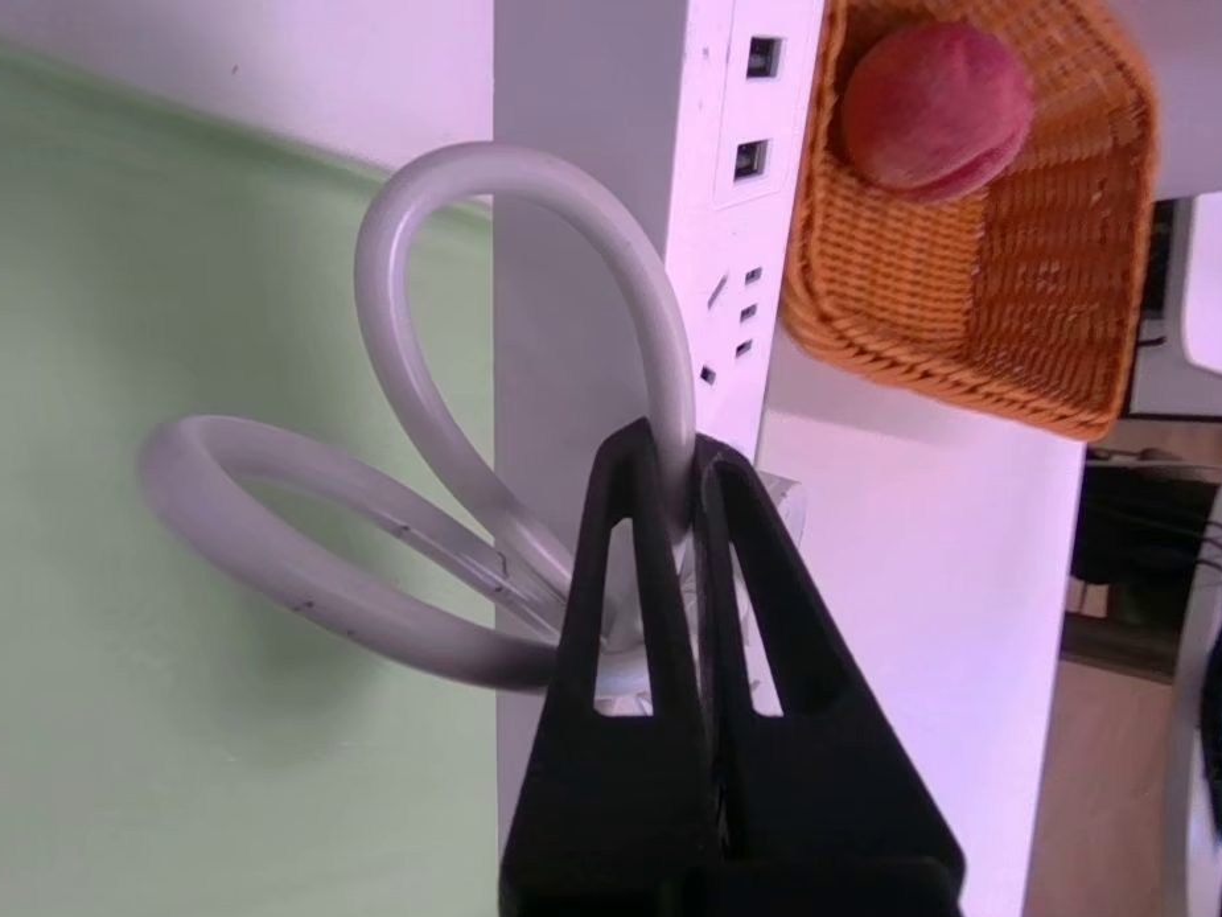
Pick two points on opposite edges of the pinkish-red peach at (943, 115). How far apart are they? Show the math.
Actual size ≈ 7.8 cm
Edge pixels: (853, 70), (1019, 153)
Apparent size = √((1019 - 853)² + (153 - 70)²) = 186 px
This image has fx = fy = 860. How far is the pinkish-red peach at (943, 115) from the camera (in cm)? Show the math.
Distance = focal length × actual size / apparent size = 860 × 7.8 / 186 = 36.1 cm
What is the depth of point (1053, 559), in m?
0.636
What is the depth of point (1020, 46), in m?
0.398
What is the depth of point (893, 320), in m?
0.452
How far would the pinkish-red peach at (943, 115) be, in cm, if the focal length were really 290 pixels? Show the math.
Distance = focal length × actual size / apparent size = 290 × 7.8 / 186 = 12.2 cm
